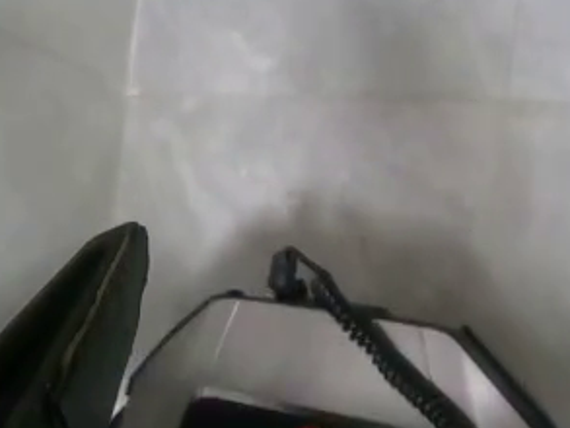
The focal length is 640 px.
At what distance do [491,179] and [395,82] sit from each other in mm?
179

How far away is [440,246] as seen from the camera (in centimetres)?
76.6

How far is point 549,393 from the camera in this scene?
0.690 meters

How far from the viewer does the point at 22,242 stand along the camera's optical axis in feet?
2.835

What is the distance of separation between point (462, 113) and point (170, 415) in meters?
0.486

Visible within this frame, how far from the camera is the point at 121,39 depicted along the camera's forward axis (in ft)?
3.252

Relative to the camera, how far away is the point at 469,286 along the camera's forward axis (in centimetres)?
74.4

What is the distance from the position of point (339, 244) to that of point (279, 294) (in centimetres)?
21.5

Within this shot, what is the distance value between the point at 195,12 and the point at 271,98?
18.9 cm

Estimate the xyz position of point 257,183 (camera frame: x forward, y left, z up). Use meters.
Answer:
(0.890, 0.035, 0.040)

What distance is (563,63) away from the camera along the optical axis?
2.392 feet

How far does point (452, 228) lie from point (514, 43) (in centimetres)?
23.4

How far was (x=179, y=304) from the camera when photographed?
914 mm

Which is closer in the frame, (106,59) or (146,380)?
(146,380)

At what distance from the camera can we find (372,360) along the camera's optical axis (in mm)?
552

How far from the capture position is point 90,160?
960mm

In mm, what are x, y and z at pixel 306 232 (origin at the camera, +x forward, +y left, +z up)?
(846, -30, -25)

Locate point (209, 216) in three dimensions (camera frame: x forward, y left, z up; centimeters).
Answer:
(91.6, 10.4, -0.6)

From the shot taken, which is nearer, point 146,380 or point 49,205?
point 146,380

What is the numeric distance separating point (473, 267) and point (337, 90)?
29.6cm
